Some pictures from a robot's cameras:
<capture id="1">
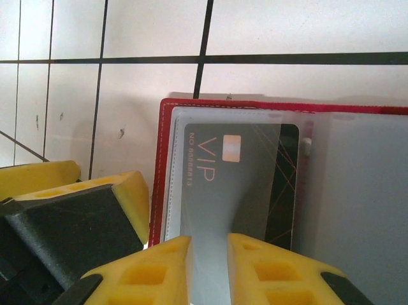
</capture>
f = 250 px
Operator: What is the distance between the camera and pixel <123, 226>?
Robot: 4.4 inches
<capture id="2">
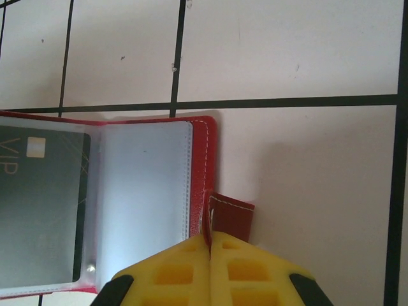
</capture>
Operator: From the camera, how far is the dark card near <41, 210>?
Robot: 5.3 inches
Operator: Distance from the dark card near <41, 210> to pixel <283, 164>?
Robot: 5.0 inches
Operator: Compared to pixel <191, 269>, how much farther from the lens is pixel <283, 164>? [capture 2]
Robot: 1.5 inches
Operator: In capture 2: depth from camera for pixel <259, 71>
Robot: 4.5 inches
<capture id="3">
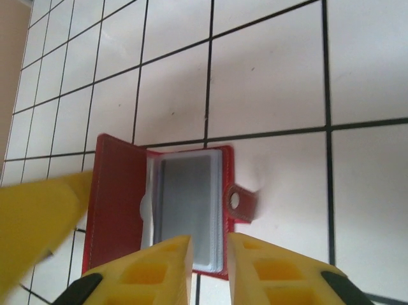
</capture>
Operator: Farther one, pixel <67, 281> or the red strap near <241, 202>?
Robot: pixel <67, 281>
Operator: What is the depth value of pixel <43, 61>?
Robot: 18.9 inches
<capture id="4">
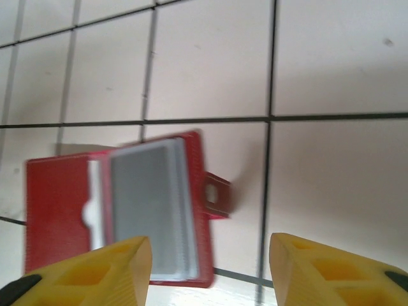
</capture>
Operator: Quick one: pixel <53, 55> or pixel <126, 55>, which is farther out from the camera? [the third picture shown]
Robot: pixel <53, 55>
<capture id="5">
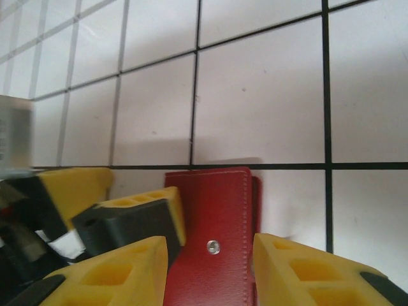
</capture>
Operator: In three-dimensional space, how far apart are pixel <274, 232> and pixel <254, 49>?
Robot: 5.1 inches
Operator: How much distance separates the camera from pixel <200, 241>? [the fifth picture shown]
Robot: 6.7 inches
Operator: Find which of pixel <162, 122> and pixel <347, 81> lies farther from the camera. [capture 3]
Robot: pixel <162, 122>
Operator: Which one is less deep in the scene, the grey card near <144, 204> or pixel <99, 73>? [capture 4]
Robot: the grey card near <144, 204>
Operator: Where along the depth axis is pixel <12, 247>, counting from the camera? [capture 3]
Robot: 2.8 inches
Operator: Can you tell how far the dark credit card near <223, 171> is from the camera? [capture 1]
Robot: 4.2 inches
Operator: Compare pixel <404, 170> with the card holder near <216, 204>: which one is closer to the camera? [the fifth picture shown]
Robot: pixel <404, 170>
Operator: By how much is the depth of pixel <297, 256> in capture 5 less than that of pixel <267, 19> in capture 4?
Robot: 3.8 inches
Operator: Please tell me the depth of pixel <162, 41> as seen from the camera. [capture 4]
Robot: 8.0 inches
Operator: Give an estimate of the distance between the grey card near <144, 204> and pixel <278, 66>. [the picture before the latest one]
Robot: 5.1 inches
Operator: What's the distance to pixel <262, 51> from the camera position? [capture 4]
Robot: 6.6 inches
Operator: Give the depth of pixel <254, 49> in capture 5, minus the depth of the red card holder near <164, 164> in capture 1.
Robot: 1.9 inches
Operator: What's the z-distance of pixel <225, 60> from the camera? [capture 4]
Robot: 7.0 inches
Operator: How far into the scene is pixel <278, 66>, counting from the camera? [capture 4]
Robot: 6.4 inches
